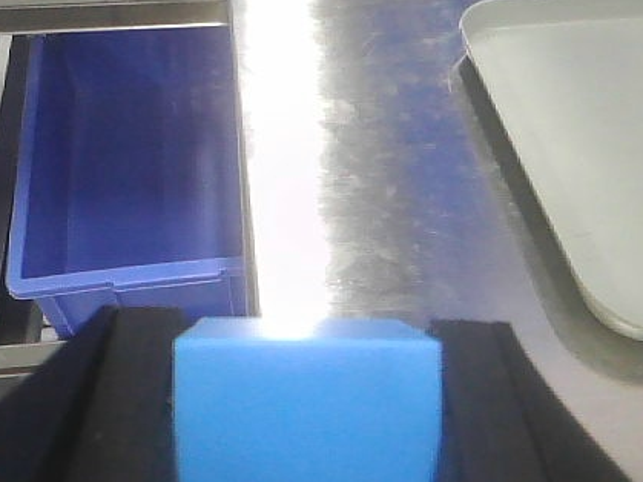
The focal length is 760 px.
1. how far away is the spot at (79, 453) from the camera in this shot
(in metres) Use a full sentence.
The distance from the camera to the spot at (79, 453) is 0.088 meters.
2. Does the spot at (232, 364) lie farther from the camera than the spot at (605, 232)? Write 1 for yes and 0 for no.
0
3. I need the actual distance from the spot at (160, 25) to the spot at (497, 416), not the on-screen one. (in metres) Use a full sentence.
Taking depth into account, the spot at (160, 25) and the spot at (497, 416) are 0.595 meters apart.
4. Find the depth of the spot at (160, 25). (in metres) Tell me briefly.
The depth of the spot at (160, 25) is 0.633 meters.
5. closest to cam between the spot at (497, 416) and the spot at (34, 261)? Use a full sentence.
Weighing the spot at (497, 416) against the spot at (34, 261) for camera distance, the nearer is the spot at (497, 416).
6. What is the Euclidean distance between the spot at (79, 453) and the spot at (163, 75)? (in metres) Use a full sentence.
A string stretched from the spot at (79, 453) to the spot at (163, 75) would measure 1.164 meters.
7. Let me know the depth of the spot at (163, 75). (in metres) Use a full sentence.
From the lens, the spot at (163, 75) is about 1.194 meters away.
